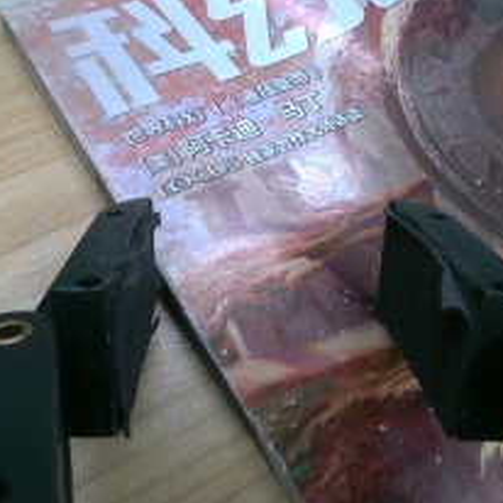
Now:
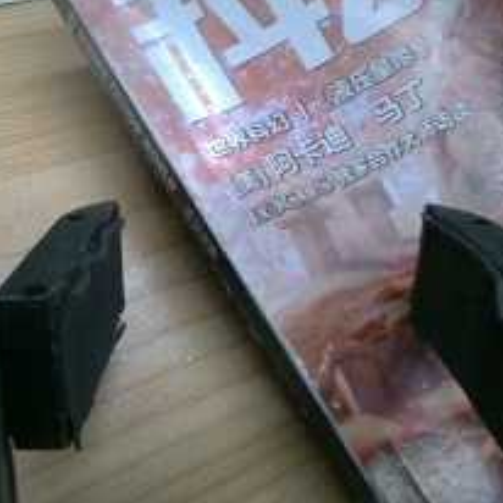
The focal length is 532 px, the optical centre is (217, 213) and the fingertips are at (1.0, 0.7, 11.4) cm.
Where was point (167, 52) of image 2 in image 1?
[95, 63]
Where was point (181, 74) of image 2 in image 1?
[107, 79]
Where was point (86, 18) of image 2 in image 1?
[26, 43]
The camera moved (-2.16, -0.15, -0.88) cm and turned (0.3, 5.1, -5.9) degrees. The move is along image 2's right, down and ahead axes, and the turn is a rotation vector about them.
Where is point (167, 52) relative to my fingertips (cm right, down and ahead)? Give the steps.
In image 1: (95, 63)
Lens distortion: small
Without the rotation = (95, 63) rotated by (-0.3, -5.1, 5.9) degrees = (61, 48)
Shift in x = 61 - 167 = -106 px
Pixels from centre = 61 - 217 = -156 px
Depth = (focal length · move right - pixels from centre · move ahead) / shift = (532 · (-2.16) - (-156) · (-0.88)) / (-106) = (-1149.12 - 137.28) / (-106) = -1286.4 / (-106) = 12.1 cm
Right of the camera = (x - centre x) · depth / focal length = (167 - 217) · 12.1 / 532 = -1.1 cm
Down from the camera = (y - centre y) · depth / focal length = (52 - 213) · 12.1 / 532 = -3.7 cm
Offset = (right, down, depth) - fingertips = (-1.1, -3.7, 12.1) - (1.0, 0.7, 11.4) = (-2.1, -4.4, 0.7) cm
Between the fingers? no
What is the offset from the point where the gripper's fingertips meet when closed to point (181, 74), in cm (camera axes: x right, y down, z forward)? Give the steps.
In image 1: (107, 79)
Lens distortion: small
Without the rotation = (107, 79) rotated by (-0.3, -5.1, 5.9) degrees = (72, 66)
Shift in x = 72 - 181 = -109 px
Pixels from centre = 72 - 217 = -145 px
Depth = (focal length · move right - pixels from centre · move ahead) / shift = (532 · (-2.16) - (-145) · (-0.88)) / (-109) = (-1149.12 - 127.6) / (-109) = -1276.72 / (-109) = 11.7 cm
Right of the camera = (x - centre x) · depth / focal length = (181 - 217) · 11.7 / 532 = -0.8 cm
Down from the camera = (y - centre y) · depth / focal length = (74 - 213) · 11.7 / 532 = -3.1 cm
Offset = (right, down, depth) - fingertips = (-0.8, -3.1, 11.7) - (1.0, 0.7, 11.4) = (-1.8, -3.8, 0.3) cm
Between the fingers? no
